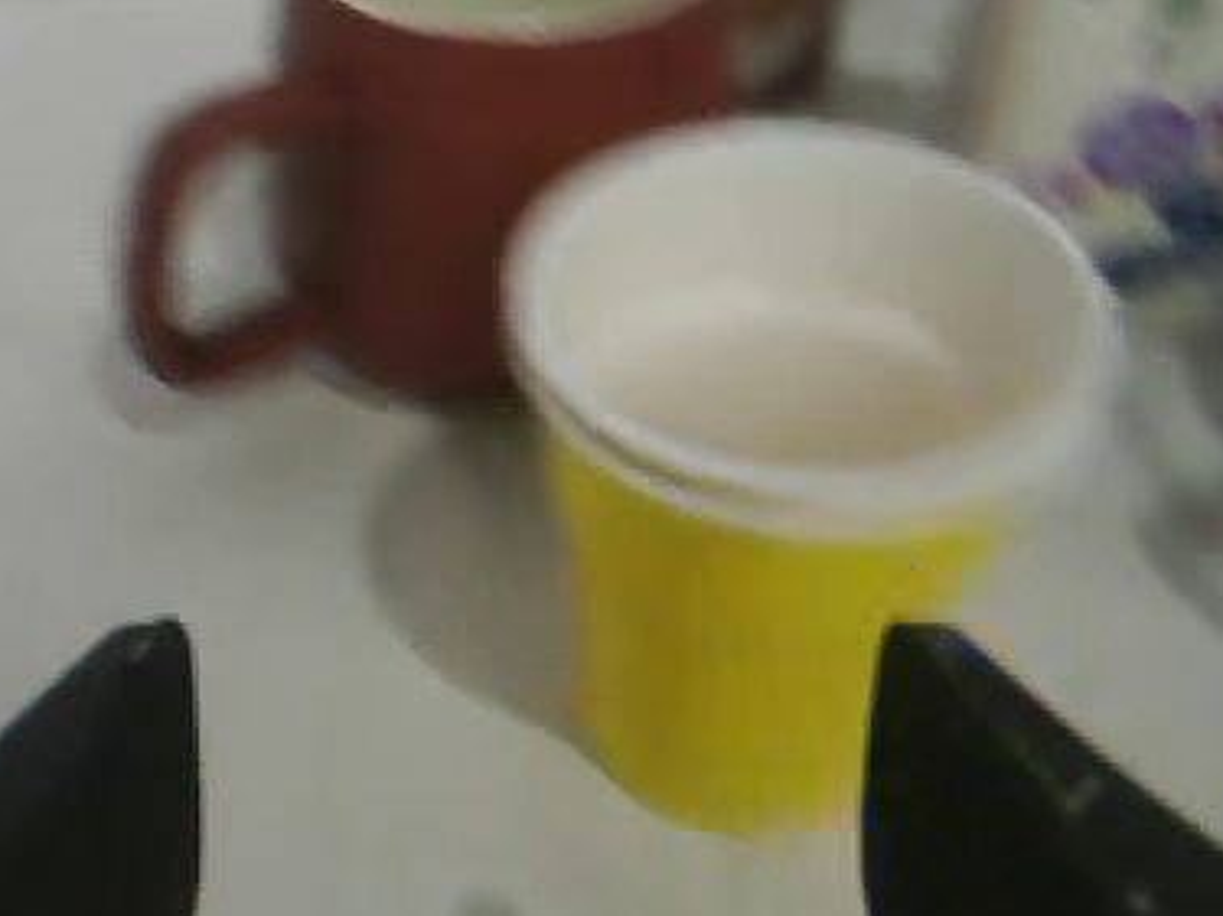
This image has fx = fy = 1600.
The span of the yellow cup @ (813, 347) along its longest direction is 4 inches.
